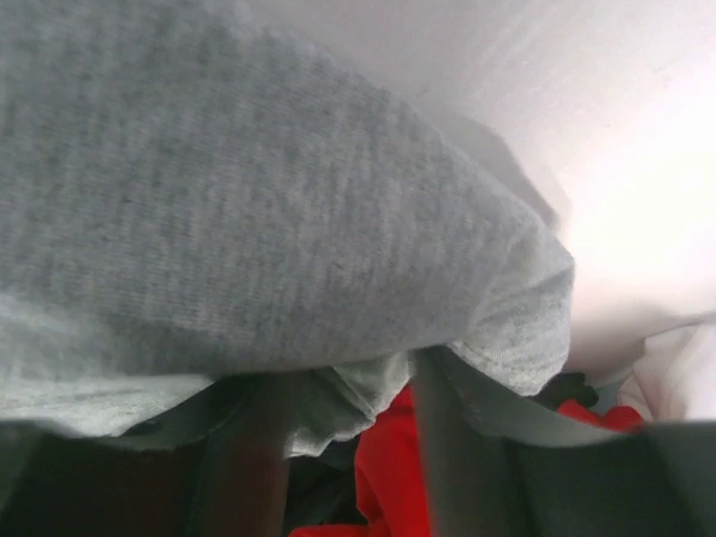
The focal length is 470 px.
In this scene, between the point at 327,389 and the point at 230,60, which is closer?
the point at 230,60

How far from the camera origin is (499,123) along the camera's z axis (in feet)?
0.31

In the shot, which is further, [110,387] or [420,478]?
[420,478]

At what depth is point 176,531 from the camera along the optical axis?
2.09 inches

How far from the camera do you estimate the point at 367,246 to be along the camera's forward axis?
0.08 m

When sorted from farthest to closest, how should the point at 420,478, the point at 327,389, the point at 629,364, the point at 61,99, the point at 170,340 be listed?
the point at 629,364, the point at 420,478, the point at 327,389, the point at 170,340, the point at 61,99

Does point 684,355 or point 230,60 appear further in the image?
point 684,355

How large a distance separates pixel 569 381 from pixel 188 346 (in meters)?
0.25

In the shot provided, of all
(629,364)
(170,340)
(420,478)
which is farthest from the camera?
(629,364)

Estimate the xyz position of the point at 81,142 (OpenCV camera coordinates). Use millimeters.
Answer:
(-37, -17, 63)

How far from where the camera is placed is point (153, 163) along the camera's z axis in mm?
67

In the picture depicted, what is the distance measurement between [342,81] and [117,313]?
0.05 m

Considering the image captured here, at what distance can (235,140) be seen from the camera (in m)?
0.07

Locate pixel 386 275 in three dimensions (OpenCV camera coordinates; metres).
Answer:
(0.005, 0.001, 0.089)

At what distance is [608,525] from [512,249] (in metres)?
0.07

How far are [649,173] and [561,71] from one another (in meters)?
0.05

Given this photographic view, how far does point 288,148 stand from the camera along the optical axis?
0.07 meters

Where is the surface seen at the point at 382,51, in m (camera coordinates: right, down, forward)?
(0.004, -0.034, 0.075)

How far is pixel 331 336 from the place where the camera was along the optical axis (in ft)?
0.31

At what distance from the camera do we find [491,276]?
0.332ft

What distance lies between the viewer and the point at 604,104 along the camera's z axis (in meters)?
0.10

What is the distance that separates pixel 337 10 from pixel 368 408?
0.11 meters
